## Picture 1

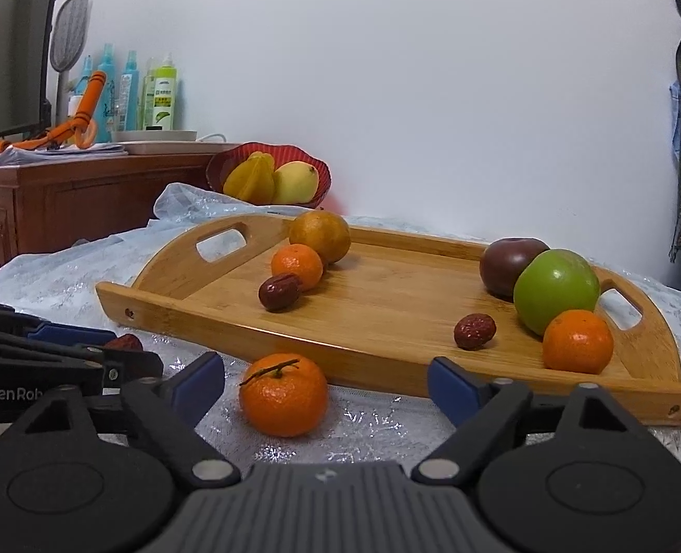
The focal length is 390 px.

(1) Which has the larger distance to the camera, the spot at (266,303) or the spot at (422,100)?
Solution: the spot at (422,100)
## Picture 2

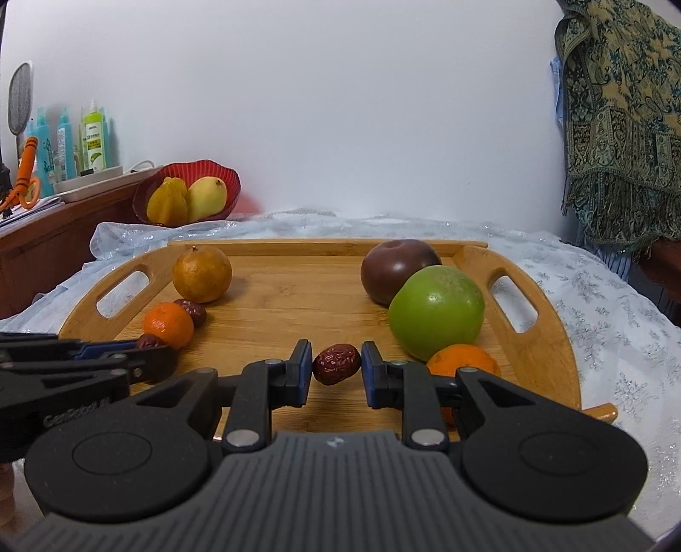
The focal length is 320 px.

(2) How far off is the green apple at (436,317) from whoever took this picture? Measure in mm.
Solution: around 163mm
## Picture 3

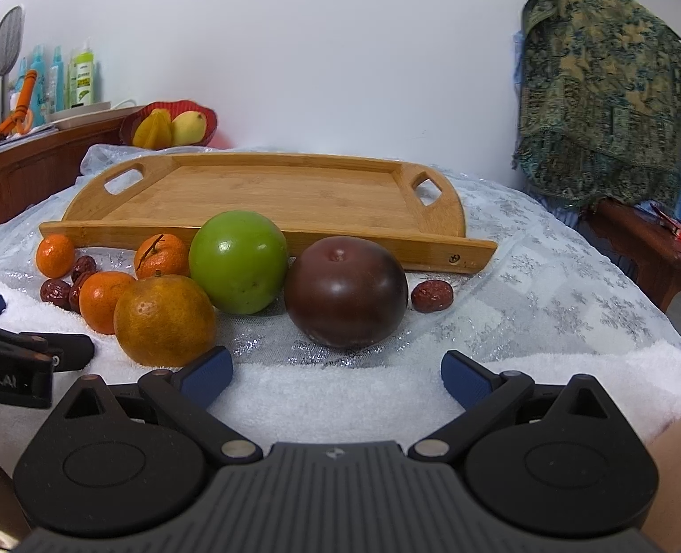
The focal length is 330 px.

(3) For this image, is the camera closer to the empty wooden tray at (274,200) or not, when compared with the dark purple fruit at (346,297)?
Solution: nope
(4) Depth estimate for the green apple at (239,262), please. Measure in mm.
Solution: around 160mm
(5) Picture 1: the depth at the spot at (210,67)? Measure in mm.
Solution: around 786mm
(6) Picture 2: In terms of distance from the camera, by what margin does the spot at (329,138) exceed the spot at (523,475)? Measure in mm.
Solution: around 578mm
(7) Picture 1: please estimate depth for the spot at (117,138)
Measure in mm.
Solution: around 570mm
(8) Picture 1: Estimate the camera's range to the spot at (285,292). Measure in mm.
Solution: around 242mm
